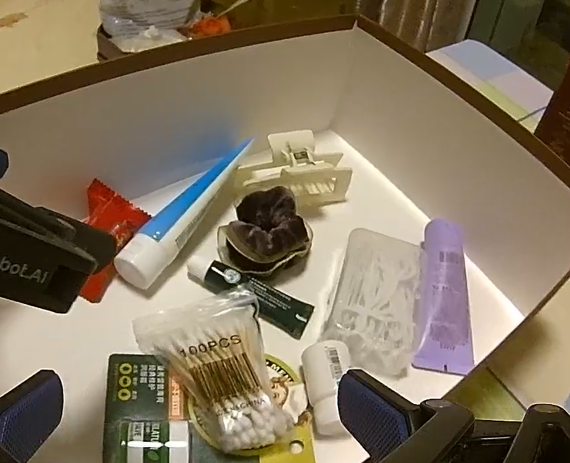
farther target (point <120, 441>, point <415, 10>)	point <415, 10>
the green blister card at <154, 427> to the white container at <170, 109> straight line	0.191 m
lens-to-cotton-swab bag at <216, 362> distance	0.236 m
the green blister card at <154, 427> or the white container at <170, 109> farther away	the white container
camera range to point <517, 22>	2.377 m
